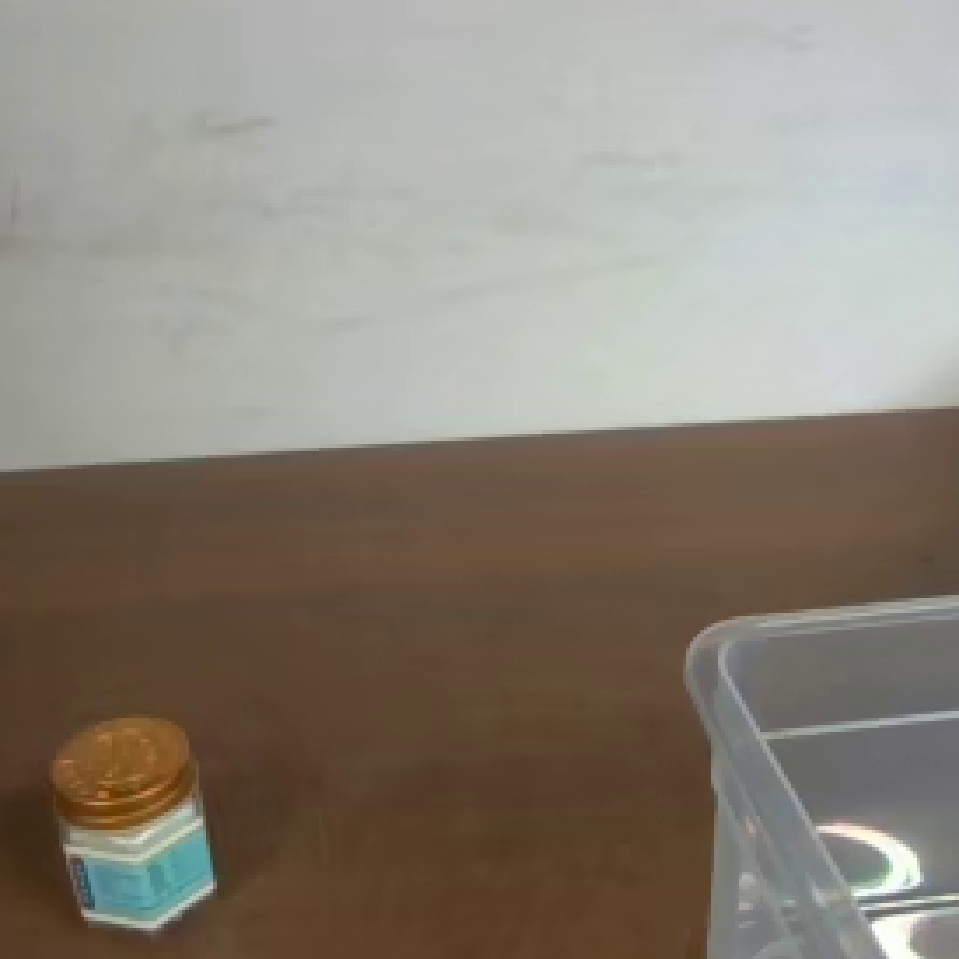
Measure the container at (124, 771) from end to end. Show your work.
True size ≈ 6.0 cm
Edges: (115, 719), (148, 929)
Size in the image = √((148 − 115)² + (929 − 719)²) = 213 px
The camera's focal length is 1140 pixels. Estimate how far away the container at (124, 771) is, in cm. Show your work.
Depth = focal length × true size / size in the image = 1140 × 6.0 / 213 = 32.1 cm
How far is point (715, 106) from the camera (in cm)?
55.9
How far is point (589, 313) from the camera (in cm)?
60.5
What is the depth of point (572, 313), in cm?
60.4
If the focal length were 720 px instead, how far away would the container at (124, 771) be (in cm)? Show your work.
Depth = focal length × true size / size in the image = 720 × 6.0 / 213 = 20.3 cm
